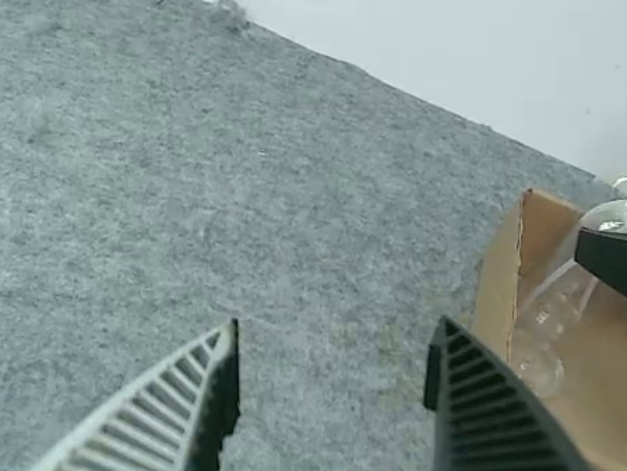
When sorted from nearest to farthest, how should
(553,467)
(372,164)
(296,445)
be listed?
(553,467) → (296,445) → (372,164)

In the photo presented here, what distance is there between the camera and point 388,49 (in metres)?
0.55

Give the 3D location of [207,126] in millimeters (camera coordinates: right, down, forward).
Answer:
(-70, -72, 416)

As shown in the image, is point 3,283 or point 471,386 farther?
point 3,283

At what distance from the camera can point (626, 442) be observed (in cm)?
31.6

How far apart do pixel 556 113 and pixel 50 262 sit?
0.42 metres

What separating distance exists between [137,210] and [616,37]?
15.06 inches

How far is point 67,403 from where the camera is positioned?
0.24 meters

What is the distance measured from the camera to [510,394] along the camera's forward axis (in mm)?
108

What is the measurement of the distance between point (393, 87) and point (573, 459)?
46.9cm

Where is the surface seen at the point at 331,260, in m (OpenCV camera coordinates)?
(0.010, 0.014, 0.353)

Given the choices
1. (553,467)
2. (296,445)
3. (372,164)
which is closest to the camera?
(553,467)

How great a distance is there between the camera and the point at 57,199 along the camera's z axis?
328 millimetres

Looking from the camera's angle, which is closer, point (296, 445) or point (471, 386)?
point (471, 386)

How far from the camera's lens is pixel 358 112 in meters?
0.48

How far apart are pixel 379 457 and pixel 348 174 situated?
213 millimetres

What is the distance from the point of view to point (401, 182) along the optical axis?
0.44m

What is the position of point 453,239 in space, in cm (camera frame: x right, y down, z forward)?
(9.0, 0.3, 40.6)

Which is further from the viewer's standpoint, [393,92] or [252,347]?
[393,92]

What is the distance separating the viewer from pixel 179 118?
0.41 m

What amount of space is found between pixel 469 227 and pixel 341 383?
0.19 m

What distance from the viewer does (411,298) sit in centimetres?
34.8

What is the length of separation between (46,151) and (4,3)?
0.17 meters
